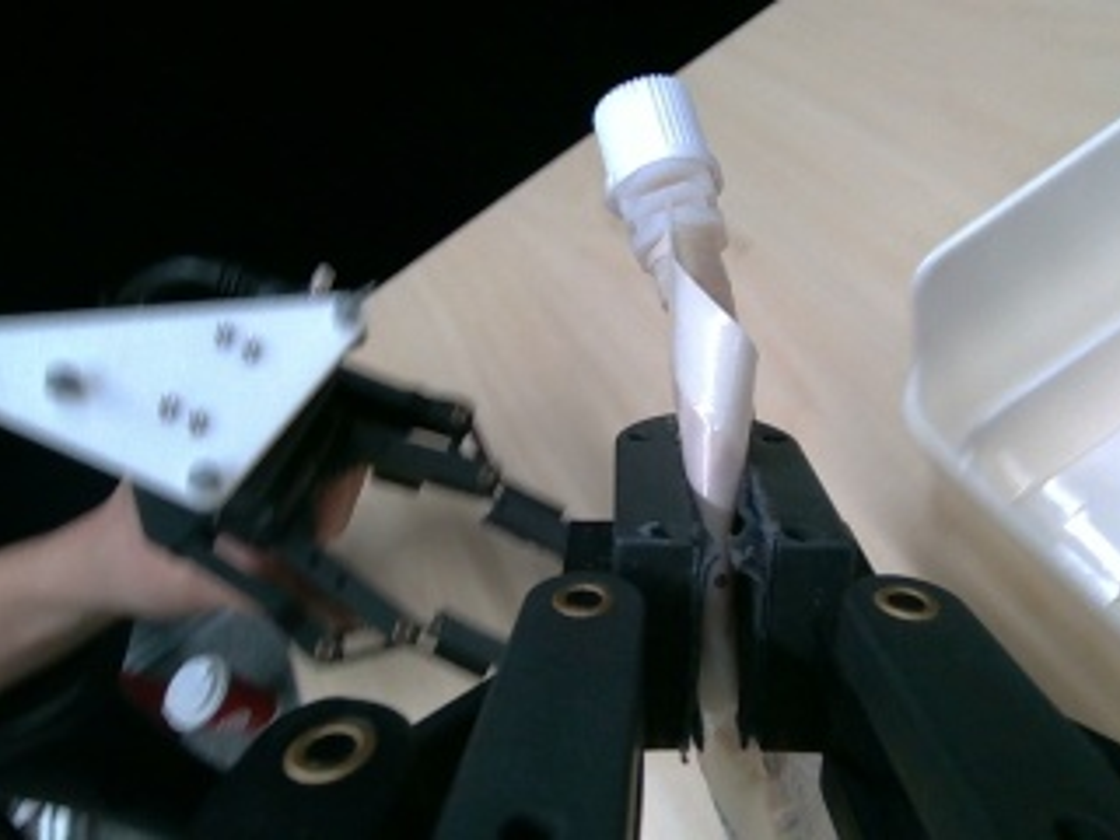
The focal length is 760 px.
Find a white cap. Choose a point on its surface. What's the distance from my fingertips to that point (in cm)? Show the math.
Where the fingertips would meet: pixel (682, 464), depth ≈ 11.2 cm
White cap: pixel (645, 127), depth ≈ 12.1 cm
Forward = object depth - fingertip depth = 12.1 - 11.2 = 0.9 cm
Right of the fingertips ≈ -0.5 cm
Down from the fingertips ≈ -5.3 cm
Straight-line distance = sqrt(forward^2 + right^2 + down^2) = sqrt(0.9^2 + (-0.5)^2 + (-5.3)^2) = 5.4 cm
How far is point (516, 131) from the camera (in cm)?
56.9
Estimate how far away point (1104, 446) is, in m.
0.26
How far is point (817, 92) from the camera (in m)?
0.42
